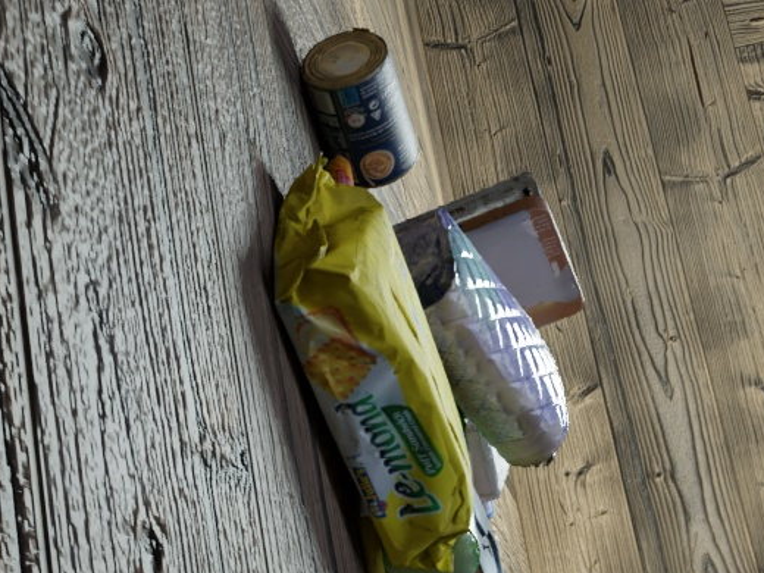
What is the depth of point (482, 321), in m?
1.029
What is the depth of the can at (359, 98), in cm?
111.6
